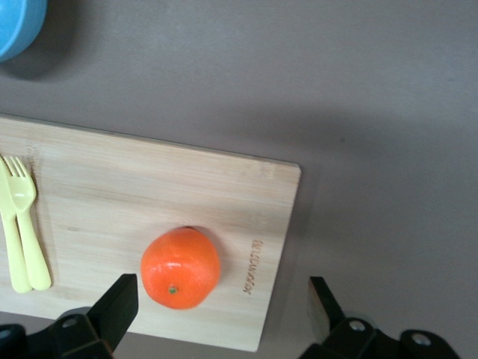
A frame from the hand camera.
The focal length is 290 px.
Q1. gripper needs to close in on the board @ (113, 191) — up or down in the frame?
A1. up

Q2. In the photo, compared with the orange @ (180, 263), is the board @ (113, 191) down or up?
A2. up

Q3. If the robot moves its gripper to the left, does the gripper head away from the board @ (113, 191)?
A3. No

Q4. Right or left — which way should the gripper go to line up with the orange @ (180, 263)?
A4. left

